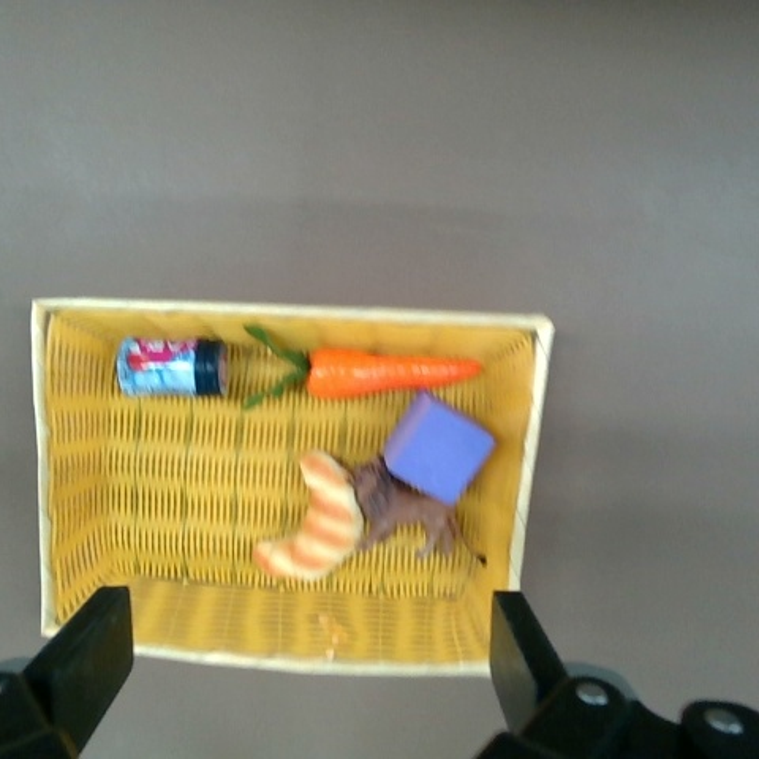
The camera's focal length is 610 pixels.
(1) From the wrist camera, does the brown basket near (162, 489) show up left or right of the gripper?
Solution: Left.
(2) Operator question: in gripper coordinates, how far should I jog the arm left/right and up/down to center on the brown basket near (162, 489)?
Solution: Left: 15.8cm; down: 7.8cm.
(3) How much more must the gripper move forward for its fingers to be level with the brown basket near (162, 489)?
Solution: 36.9cm.
